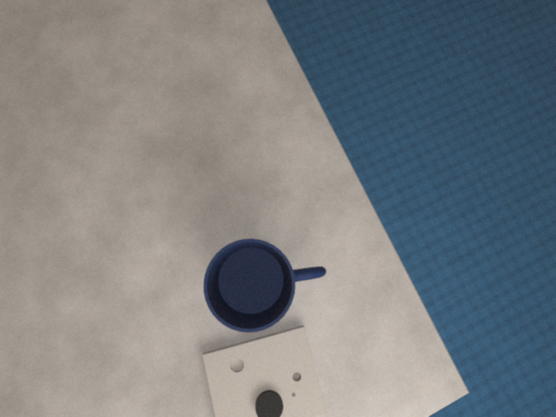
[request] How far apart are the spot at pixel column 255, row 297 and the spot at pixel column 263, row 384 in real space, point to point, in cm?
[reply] 9.1
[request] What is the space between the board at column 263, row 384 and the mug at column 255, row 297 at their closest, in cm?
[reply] 2.4
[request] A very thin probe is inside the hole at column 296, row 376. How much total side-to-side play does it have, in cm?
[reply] 0.9
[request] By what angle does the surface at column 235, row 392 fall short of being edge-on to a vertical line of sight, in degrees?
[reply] 90
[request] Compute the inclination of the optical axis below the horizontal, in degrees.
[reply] 80
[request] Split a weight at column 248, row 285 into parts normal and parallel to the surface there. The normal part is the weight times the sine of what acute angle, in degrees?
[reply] 90
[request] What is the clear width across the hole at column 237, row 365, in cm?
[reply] 1.5
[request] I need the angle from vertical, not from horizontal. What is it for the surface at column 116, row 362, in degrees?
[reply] 90
